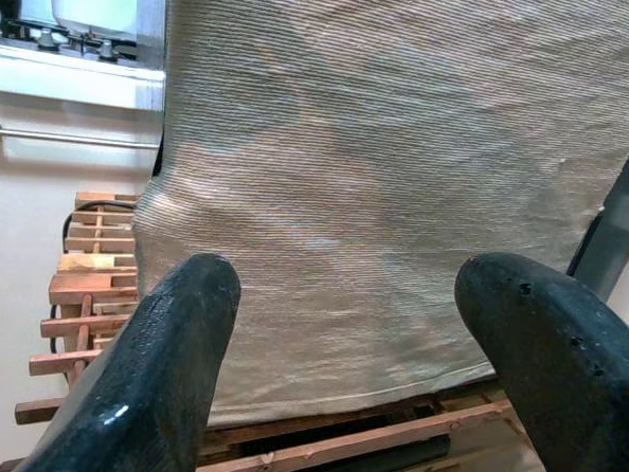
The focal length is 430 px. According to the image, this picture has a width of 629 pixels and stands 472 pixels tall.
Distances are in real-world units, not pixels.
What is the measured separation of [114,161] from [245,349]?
47.9 centimetres

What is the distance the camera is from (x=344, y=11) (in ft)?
0.603

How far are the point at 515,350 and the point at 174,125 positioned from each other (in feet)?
0.550

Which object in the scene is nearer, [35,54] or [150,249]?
[150,249]

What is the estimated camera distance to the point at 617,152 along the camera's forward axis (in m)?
0.293

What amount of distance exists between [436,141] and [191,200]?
0.425ft

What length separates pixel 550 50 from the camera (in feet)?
0.760

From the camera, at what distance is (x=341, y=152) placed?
0.208 m

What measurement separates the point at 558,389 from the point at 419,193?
0.174 m

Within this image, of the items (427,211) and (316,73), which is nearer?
(316,73)

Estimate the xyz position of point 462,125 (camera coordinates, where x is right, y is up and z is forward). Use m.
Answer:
(0.079, 0.059, 0.227)

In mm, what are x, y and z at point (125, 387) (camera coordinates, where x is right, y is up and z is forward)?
(-25, -20, 56)

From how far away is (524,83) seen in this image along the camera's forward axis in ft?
0.765

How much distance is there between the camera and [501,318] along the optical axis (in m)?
0.084

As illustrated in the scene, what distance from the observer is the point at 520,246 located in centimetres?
29.0

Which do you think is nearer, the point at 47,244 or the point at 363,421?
the point at 363,421

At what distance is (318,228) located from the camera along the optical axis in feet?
0.721

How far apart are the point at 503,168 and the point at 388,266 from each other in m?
0.091

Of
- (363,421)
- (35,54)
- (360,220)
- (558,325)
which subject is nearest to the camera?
(558,325)

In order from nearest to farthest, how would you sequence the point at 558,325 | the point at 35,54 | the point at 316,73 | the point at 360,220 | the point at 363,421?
the point at 558,325 → the point at 316,73 → the point at 360,220 → the point at 363,421 → the point at 35,54

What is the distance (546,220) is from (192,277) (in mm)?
280

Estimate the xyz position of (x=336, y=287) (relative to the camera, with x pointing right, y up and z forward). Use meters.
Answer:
(0.012, -0.029, 0.238)

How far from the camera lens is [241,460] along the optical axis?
270 millimetres
